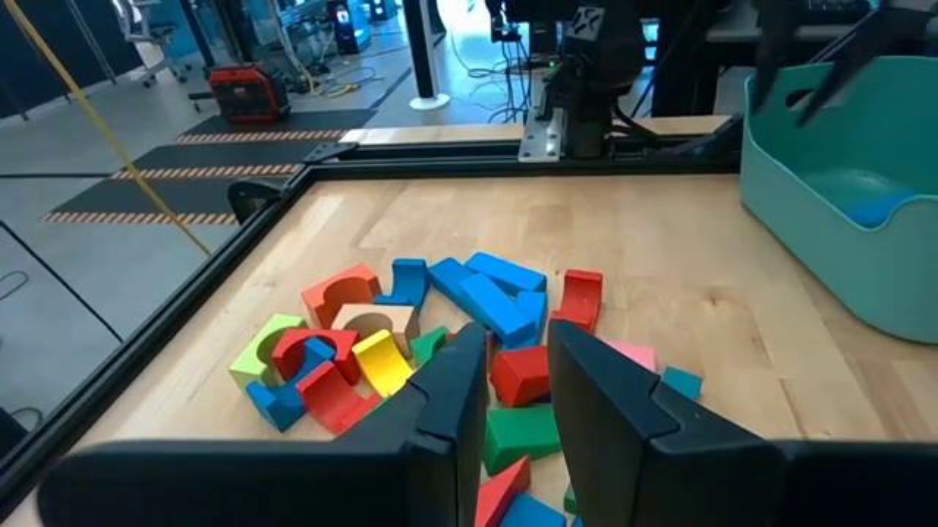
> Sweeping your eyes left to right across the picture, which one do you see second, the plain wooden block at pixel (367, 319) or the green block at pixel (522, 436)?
The green block.
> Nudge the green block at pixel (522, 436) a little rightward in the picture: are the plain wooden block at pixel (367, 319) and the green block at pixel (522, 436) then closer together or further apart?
Further apart.
